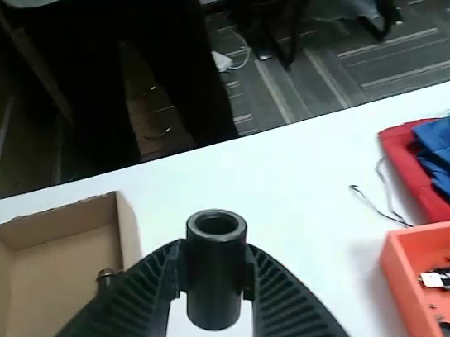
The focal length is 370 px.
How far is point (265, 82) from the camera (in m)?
1.512
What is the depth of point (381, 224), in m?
0.368
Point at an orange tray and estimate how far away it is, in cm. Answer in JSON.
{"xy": [417, 323], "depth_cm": 28.5}
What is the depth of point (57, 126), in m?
1.596
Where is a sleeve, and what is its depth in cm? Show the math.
Pixel: (216, 285)
Opposite edges: (213, 330), (218, 210)
Span in the image = √((218 − 213)² + (330 − 210)²) = 120 px
True span ≈ 4.6 cm
Distance from the camera = focal length × true span ÷ span in the image = 370 × 4.6 ÷ 120 = 14.2 cm
